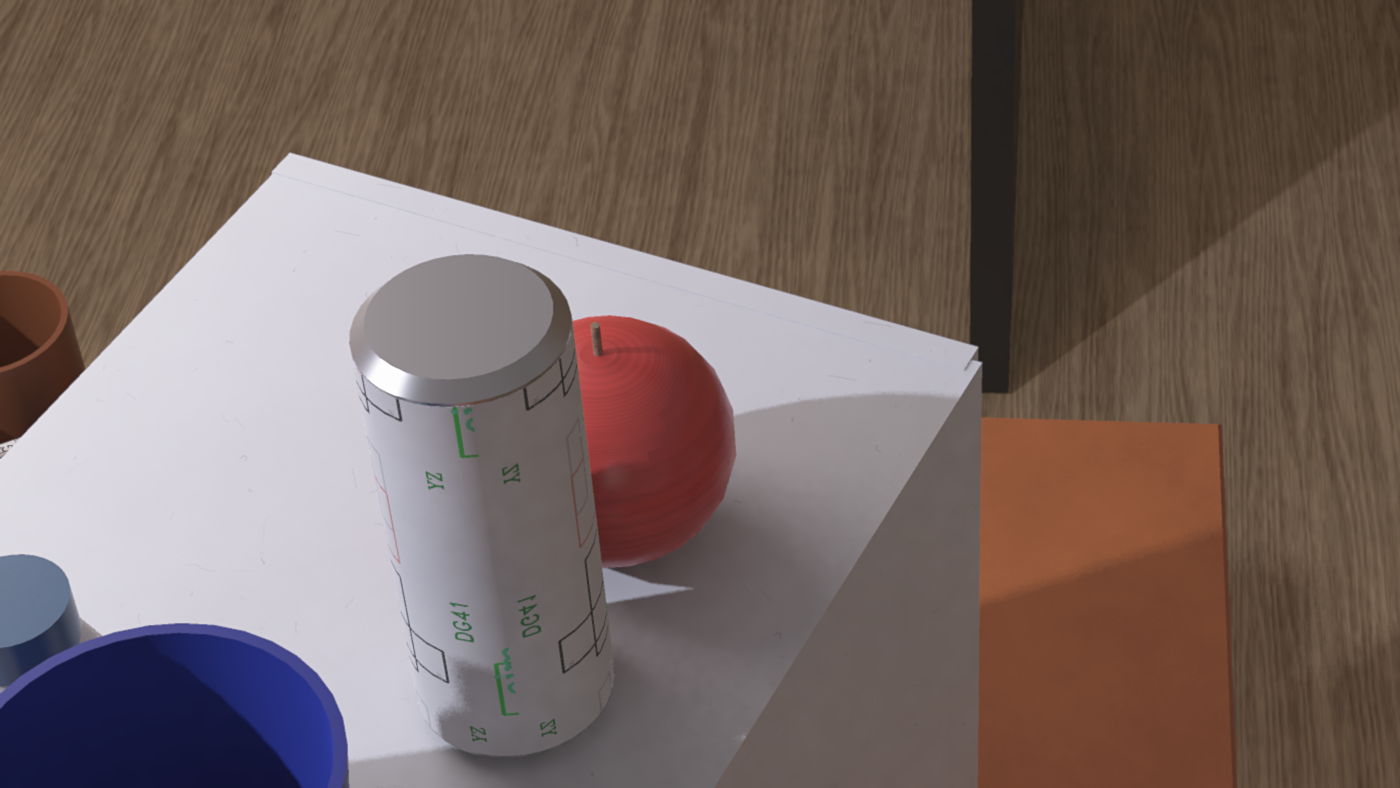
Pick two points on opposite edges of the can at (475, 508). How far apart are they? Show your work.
Actual size ≈ 5.2 cm
Endpoints: (384, 526), (591, 486)
Apparent size = √((591 - 384)² + (526 - 486)²) = 211 px
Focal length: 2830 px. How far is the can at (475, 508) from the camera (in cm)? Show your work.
Distance = focal length × actual size / apparent size = 2830 × 5.2 / 211 = 69.7 cm
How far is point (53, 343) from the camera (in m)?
1.26
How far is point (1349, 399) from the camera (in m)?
2.46
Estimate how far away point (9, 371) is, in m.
1.25
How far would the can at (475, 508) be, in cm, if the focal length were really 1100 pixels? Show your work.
Distance = focal length × actual size / apparent size = 1100 × 5.2 / 211 = 27.1 cm
